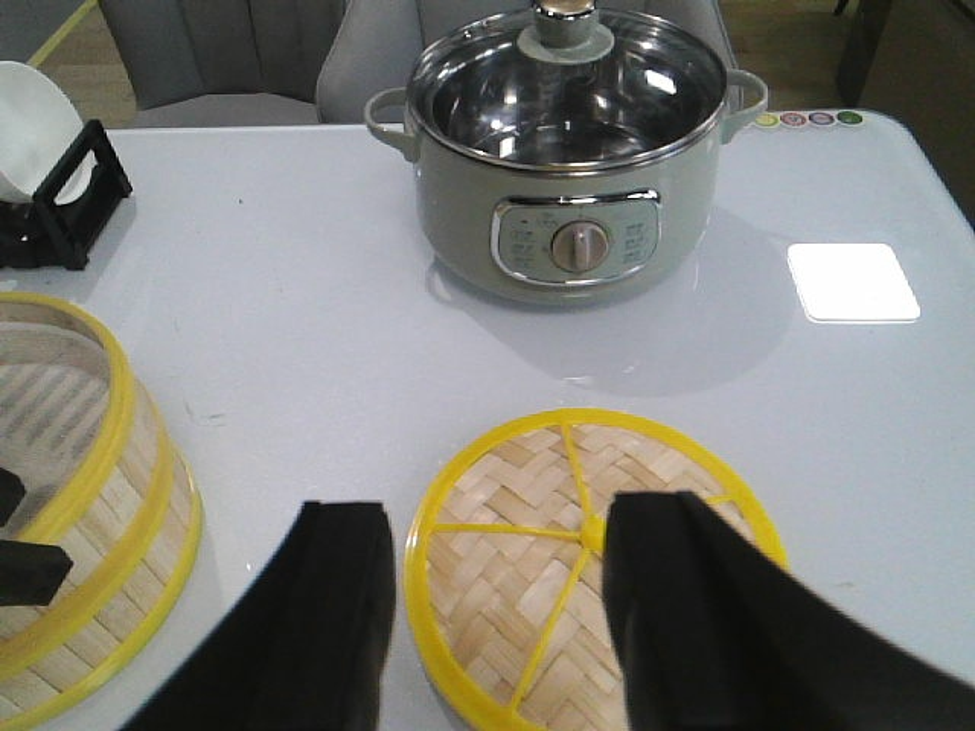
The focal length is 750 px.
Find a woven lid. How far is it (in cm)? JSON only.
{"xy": [509, 526], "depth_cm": 44.2}
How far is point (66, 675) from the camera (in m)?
0.390
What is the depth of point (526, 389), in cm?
55.7
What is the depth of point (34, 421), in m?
0.440
